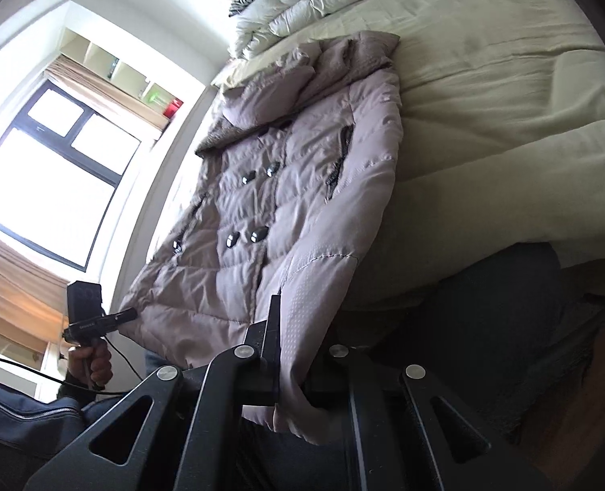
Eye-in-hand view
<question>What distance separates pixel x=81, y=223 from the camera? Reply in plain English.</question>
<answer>The image puts pixel x=81, y=223 at a depth of 1.59 metres.</answer>
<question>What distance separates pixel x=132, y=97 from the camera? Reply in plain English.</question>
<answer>The image puts pixel x=132, y=97 at a depth of 1.75 metres.</answer>
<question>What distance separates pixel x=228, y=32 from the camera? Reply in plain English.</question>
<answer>The image puts pixel x=228, y=32 at a depth of 1.51 metres.</answer>
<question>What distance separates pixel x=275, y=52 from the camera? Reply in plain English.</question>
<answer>The image puts pixel x=275, y=52 at a depth of 0.77 metres.</answer>
